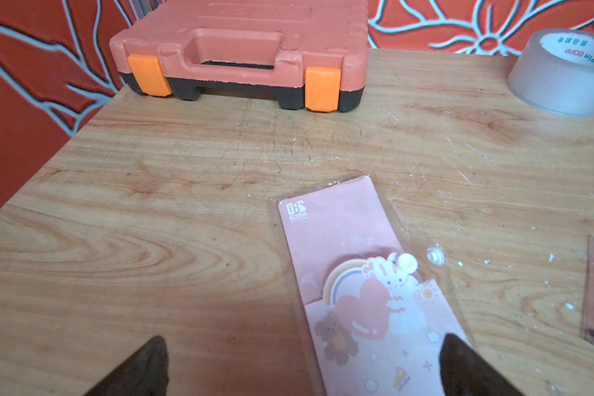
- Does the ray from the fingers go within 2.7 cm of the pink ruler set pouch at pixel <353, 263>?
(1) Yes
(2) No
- (2)
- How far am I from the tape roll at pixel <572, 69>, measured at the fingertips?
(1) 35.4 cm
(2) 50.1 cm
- (1)
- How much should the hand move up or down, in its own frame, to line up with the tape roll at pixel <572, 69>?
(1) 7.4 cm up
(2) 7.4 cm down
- (1)
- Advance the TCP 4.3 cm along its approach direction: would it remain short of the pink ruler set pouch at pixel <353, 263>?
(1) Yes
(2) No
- (1)
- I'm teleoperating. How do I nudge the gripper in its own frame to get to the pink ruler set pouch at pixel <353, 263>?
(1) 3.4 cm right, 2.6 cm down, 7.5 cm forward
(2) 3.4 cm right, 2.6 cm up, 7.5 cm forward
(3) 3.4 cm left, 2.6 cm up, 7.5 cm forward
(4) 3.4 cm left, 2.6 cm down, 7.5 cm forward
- (1)
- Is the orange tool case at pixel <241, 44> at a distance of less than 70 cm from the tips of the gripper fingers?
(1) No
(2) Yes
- (2)
